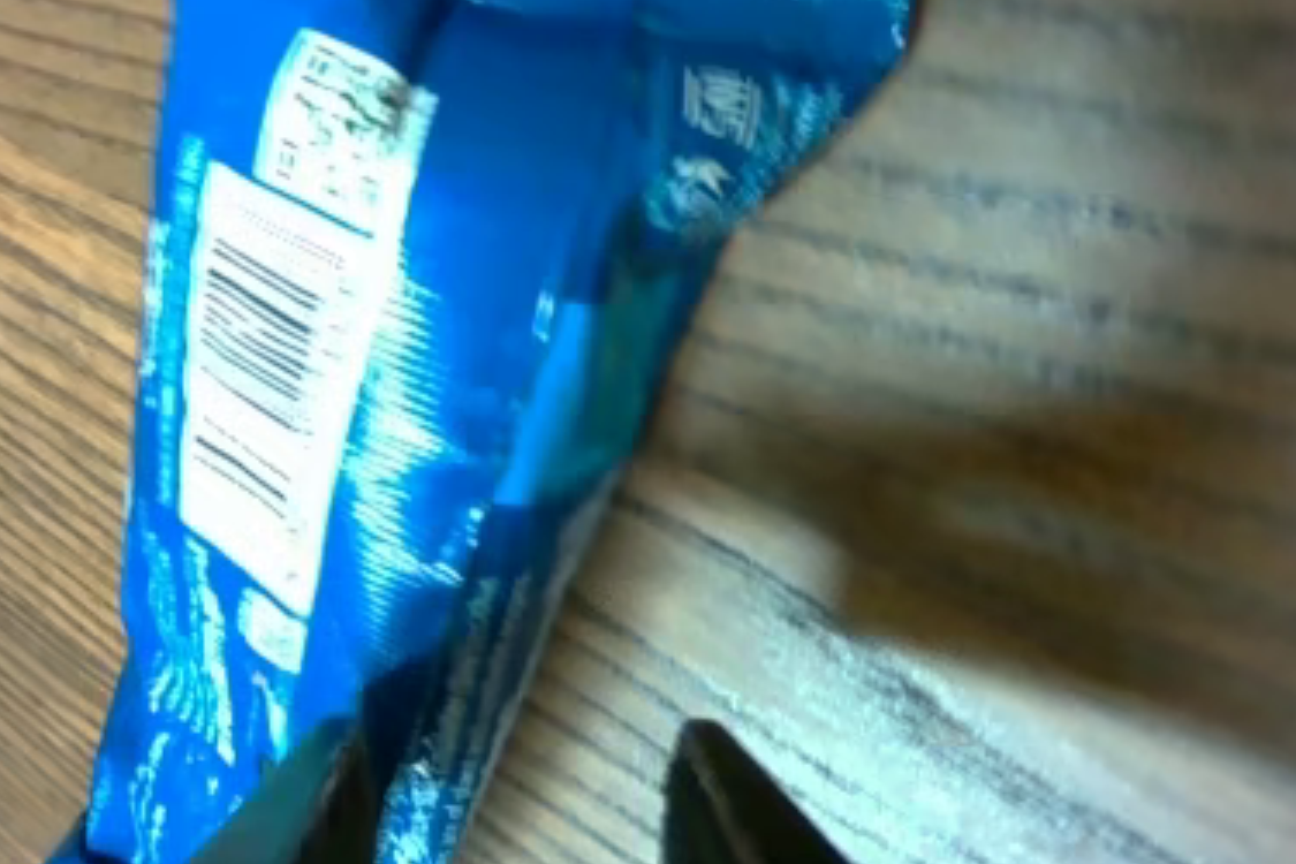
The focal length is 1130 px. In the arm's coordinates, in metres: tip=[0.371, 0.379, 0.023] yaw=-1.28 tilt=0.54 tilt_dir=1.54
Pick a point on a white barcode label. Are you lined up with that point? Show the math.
White barcode label: at (295, 254)
Spot straight below the gripper: (649, 633)
Offset right in the picture ≈ -0.028 m
Offset up in the picture ≈ 0.041 m
Picture right, in the arm's axes = (cos(yaw), sin(yaw)) = (cos(-1.28), sin(-1.28)) = (0.287, -0.958)
Picture up, in the arm's axes = (-sin(yaw), cos(yaw)) = (0.958, 0.287)
Move = offset right × picture right + offset up × picture up = -0.028 × (0.287, -0.958) + 0.041 × (0.958, 0.287) = (0.031, 0.039) m
New position = tip + move = (0.371, 0.379) + (0.031, 0.039) = (0.402, 0.418) m
Distance to move = √(0.031² + 0.039²) = 0.050 m
Lined up (within 0.02 m)? 0.050 ≥ 0.02, so no
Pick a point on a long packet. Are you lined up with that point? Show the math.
Long packet: at (502, 91)
Spot straight below the gripper: (649, 633)
Offset right in the picture ≈ -0.009 m
Offset up in the picture ≈ 0.056 m
Picture right, in the arm's axes = (cos(yaw), sin(yaw)) = (cos(-1.28), sin(-1.28)) = (0.287, -0.958)
Picture up, in the arm's axes = (-sin(yaw), cos(yaw)) = (0.958, 0.287)
Move = offset right × picture right + offset up × picture up = -0.009 × (0.287, -0.958) + 0.056 × (0.958, 0.287) = (0.051, 0.025) m
New position = tip + move = (0.371, 0.379) + (0.051, 0.025) = (0.422, 0.404) m
Distance to move = √(0.051² + 0.025²) = 0.057 m
Lined up (within 0.02 m)? 0.057 ≥ 0.02, so no
